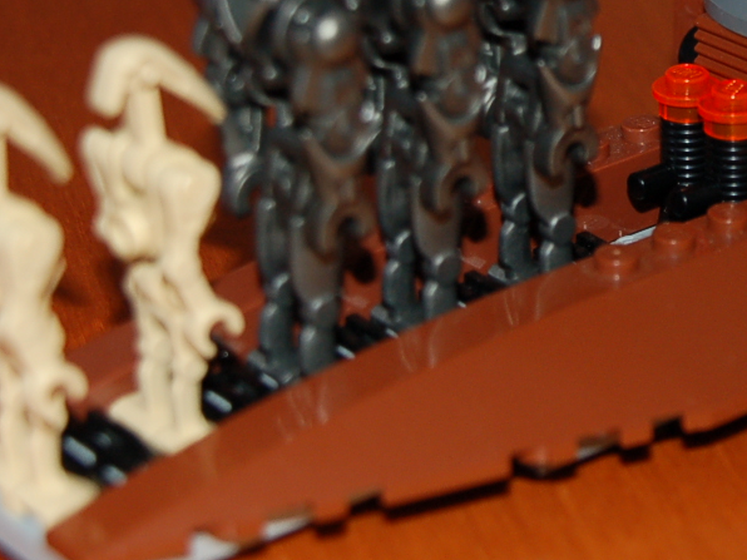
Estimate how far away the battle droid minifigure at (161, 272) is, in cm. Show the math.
Edges: (140, 36), (181, 449)
Actual span ~ 4.1 cm
Apparent span = sqrt((181 - 140)**2 + (449 - 36)**2) = 415 px
Focal length ~ 3140 px
Depth = focal length * actual span / apparent span = 3140 * 4.1 / 415 = 31.0 cm
